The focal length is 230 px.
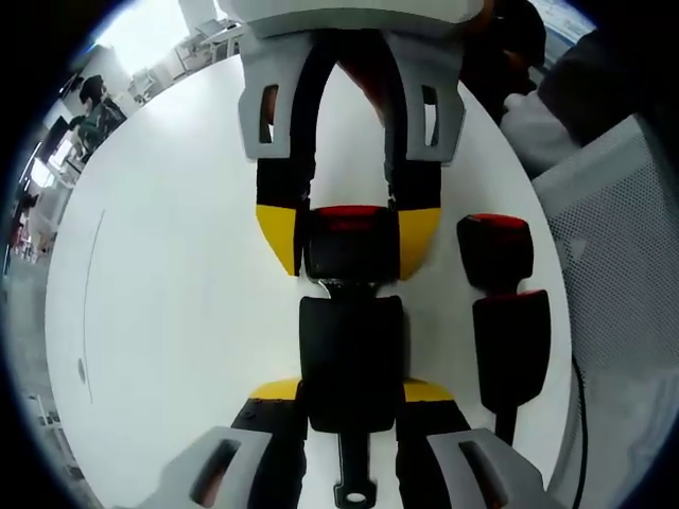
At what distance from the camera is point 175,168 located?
174 mm

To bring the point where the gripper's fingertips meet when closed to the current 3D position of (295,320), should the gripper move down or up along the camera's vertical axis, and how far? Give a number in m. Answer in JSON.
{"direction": "up", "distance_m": 0.028}

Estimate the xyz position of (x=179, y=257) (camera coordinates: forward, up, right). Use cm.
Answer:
(14.6, 1.1, -14.3)

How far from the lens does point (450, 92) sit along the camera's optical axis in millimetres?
63

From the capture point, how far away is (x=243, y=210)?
155mm

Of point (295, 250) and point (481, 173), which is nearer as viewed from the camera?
point (295, 250)

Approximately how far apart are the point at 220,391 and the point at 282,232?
119 mm

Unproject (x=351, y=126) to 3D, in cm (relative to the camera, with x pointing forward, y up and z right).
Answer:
(17.7, 13.2, -0.1)

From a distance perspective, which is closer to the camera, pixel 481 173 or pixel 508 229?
pixel 508 229

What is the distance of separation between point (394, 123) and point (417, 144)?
1.4cm

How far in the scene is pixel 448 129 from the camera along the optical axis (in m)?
0.076

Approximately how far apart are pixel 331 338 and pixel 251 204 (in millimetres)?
120

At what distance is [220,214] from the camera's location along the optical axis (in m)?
0.155

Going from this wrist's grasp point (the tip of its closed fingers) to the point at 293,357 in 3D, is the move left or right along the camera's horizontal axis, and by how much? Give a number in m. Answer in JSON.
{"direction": "left", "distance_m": 0.040}

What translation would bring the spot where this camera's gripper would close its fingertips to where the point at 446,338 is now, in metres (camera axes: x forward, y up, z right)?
(0.014, 0.015, 0.056)

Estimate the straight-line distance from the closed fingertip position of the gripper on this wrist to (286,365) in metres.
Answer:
0.046

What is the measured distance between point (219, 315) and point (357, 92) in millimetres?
257

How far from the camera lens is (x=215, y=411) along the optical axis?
0.117m

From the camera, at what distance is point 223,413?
117 mm

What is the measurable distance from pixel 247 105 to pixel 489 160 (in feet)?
0.673

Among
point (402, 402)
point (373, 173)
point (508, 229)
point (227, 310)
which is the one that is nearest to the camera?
point (402, 402)

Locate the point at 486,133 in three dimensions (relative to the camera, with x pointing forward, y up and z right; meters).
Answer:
(0.180, 0.151, 0.146)

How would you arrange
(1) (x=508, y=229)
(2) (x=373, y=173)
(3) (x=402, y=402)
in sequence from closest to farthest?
(3) (x=402, y=402) → (1) (x=508, y=229) → (2) (x=373, y=173)

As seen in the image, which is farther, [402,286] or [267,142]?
[402,286]

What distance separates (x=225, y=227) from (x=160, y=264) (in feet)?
0.251

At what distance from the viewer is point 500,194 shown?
0.158 meters

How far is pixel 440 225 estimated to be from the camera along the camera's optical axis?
0.491 feet
